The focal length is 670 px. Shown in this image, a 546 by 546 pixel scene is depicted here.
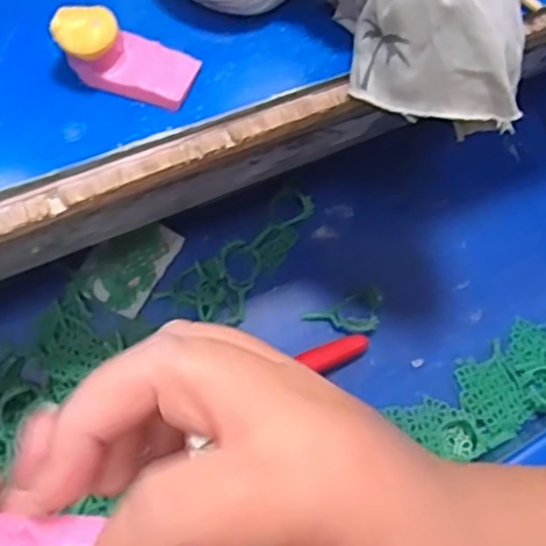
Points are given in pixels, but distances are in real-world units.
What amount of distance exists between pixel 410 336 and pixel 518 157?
0.12m

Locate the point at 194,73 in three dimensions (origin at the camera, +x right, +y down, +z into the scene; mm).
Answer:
(-27, -68, 225)

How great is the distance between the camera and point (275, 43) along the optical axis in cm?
23.7

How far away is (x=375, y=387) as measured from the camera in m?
0.34

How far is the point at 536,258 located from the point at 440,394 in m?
0.09

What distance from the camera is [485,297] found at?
0.36 m

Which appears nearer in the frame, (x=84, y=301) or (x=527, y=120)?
(x=84, y=301)

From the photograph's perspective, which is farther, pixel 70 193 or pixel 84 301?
pixel 84 301

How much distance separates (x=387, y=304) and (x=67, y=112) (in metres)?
0.20

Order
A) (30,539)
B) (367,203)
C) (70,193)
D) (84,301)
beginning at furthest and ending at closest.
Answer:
(367,203) → (84,301) → (70,193) → (30,539)

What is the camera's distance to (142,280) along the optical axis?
0.34 meters

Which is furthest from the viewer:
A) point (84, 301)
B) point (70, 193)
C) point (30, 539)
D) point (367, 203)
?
point (367, 203)

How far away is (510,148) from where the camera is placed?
38.6 cm

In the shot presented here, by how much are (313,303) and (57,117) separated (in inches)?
6.76

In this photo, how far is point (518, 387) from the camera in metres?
0.34

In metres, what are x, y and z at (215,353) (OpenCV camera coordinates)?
(-0.014, 0.019, 0.163)

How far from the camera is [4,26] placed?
0.750 ft

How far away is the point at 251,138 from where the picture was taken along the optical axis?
0.23 metres

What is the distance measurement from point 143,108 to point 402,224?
0.19 m

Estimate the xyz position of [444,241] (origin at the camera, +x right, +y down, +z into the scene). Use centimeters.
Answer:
(9.2, -1.8, 36.6)

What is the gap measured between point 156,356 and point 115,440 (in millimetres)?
21

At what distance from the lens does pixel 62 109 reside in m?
0.22

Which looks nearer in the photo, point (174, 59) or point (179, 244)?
point (174, 59)
